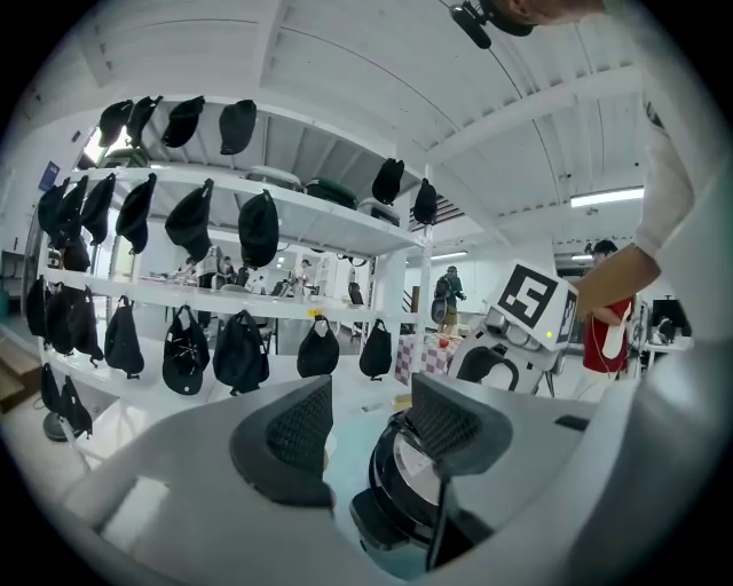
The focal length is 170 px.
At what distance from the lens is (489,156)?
59.21 inches

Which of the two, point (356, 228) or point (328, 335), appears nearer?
point (328, 335)

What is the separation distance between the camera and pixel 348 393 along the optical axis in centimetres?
72.3

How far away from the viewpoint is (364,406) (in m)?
0.622

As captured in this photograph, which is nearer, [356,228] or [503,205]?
[356,228]

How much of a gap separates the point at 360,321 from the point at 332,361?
0.203 metres

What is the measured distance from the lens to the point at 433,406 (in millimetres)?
76

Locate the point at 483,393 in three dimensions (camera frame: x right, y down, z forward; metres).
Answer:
(0.052, 0.046, 0.063)

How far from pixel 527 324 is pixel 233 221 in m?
1.239

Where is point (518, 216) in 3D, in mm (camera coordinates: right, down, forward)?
(2685, -1335, 2409)

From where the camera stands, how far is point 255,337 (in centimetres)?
48.0

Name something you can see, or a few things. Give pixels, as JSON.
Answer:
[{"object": "cooker", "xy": [401, 486]}]

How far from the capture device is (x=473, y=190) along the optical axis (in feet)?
7.289

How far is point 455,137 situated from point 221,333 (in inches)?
94.10

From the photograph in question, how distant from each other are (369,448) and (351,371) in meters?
0.625

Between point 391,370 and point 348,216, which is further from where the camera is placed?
point 391,370

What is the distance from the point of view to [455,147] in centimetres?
140.0

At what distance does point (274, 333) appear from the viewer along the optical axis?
1388mm
